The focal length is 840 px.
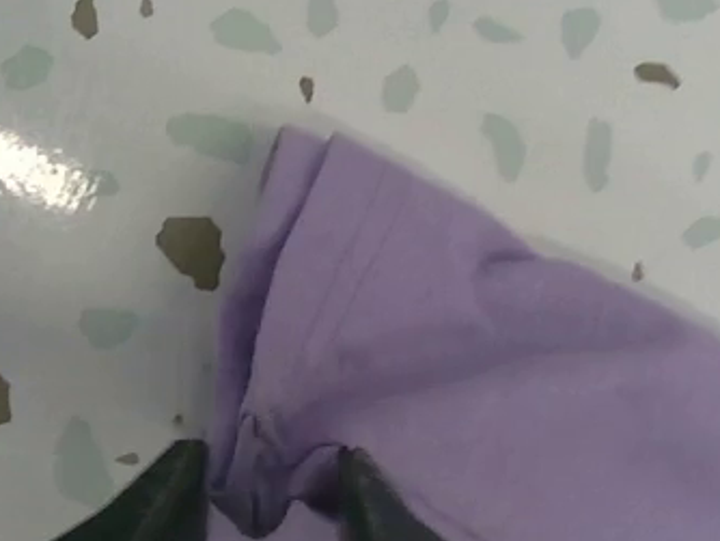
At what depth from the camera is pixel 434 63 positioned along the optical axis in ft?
0.717

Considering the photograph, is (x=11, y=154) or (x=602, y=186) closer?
(x=11, y=154)

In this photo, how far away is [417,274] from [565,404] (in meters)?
0.055

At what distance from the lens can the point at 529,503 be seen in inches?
8.91

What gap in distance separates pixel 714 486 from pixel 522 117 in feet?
0.388

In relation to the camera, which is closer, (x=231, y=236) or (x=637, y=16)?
(x=231, y=236)

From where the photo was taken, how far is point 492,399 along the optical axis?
0.220 meters

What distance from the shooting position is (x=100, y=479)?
197 mm

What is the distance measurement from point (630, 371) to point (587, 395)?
14 millimetres

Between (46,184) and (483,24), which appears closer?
(46,184)

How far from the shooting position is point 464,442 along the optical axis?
0.719ft

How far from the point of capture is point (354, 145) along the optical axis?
0.690ft

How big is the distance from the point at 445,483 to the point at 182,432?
7.0 centimetres

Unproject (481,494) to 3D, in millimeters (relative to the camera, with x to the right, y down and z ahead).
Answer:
(32, 60, 222)

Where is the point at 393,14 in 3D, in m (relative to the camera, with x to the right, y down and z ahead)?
(0.008, -0.064, 0.215)

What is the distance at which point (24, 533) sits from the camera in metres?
0.192

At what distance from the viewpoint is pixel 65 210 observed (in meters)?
0.194

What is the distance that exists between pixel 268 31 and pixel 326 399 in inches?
3.58

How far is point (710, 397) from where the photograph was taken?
9.27 inches

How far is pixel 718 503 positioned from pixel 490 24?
14.9 centimetres

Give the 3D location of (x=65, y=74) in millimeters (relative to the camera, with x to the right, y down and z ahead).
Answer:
(-68, -45, 194)
